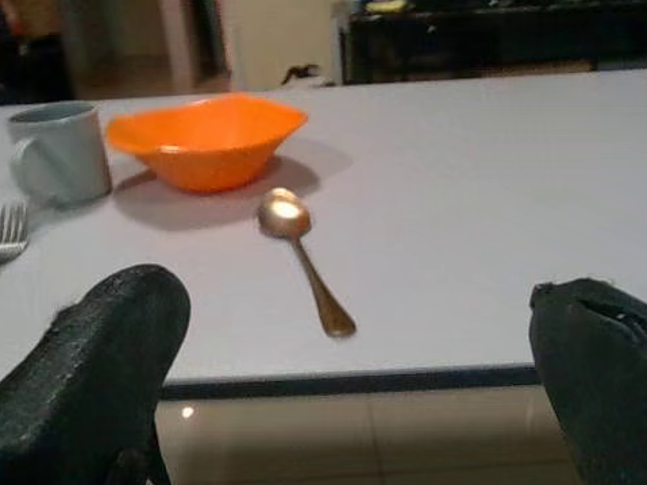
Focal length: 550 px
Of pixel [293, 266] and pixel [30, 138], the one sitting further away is pixel [30, 138].
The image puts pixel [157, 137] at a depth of 54.9 cm.
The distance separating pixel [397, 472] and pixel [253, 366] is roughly 78.7 cm.
